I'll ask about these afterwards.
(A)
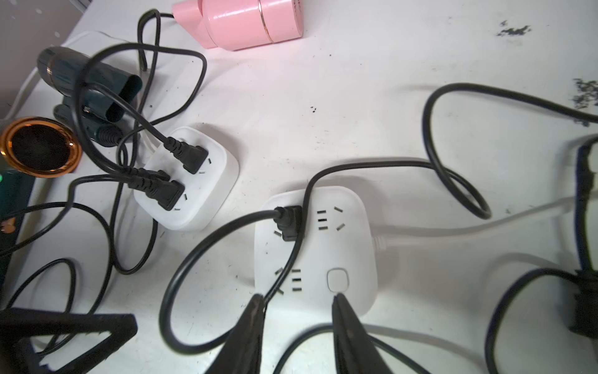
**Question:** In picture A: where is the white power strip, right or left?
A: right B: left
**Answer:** B

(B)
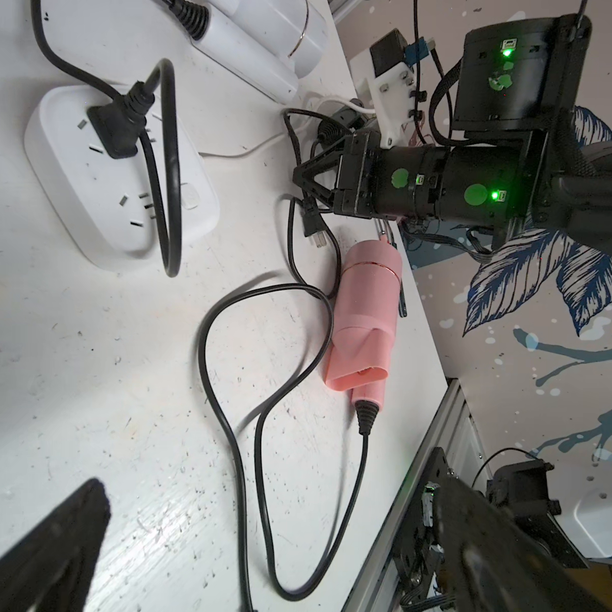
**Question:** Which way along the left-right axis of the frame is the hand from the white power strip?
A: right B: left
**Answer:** A

